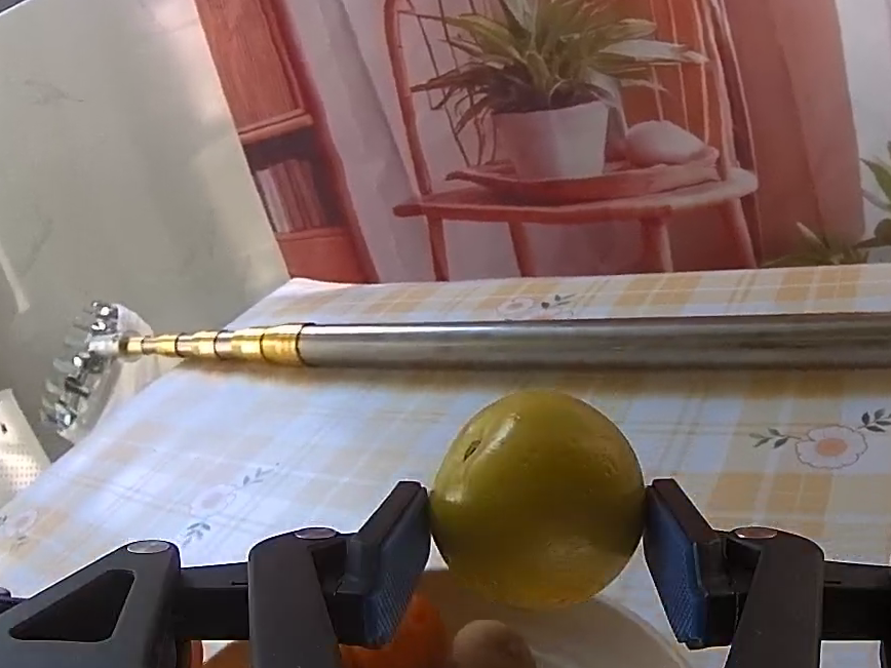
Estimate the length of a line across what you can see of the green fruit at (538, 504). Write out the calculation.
Real size ≈ 4.2 cm
Edges: (481, 596), (598, 409)
Size in pixels = √((598 - 481)² + (596 - 409)²) = 221 px
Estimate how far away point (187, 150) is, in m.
1.25
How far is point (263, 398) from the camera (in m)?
0.50
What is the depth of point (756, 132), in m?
0.74
